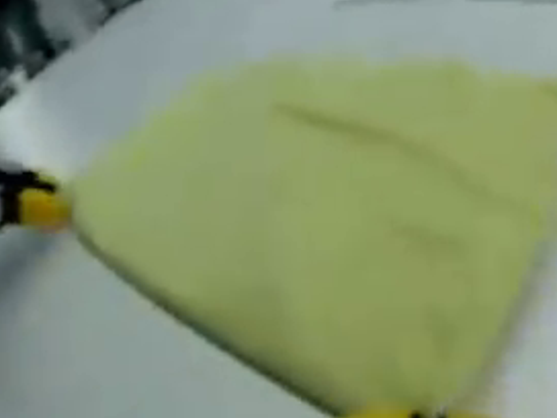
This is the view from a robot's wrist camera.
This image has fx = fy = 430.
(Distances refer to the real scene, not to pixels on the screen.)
| Distance (pixel [469, 218], pixel [287, 322]) | 79 mm |
| depth to pixel [66, 199] | 345 mm |
| pixel [195, 261] vs pixel [111, 181] closest | Pixel [195, 261] |
| pixel [287, 322] z distance from camera | 154 mm |
| nearer to lens (pixel [181, 156] / pixel [469, 218]) | Pixel [469, 218] |
| pixel [99, 193] observed depth | 330 mm |
| real distance pixel [181, 156] to pixel [99, 193] | 82 mm |
| Euclidean distance pixel [111, 181] to pixel [195, 261] | 168 mm |
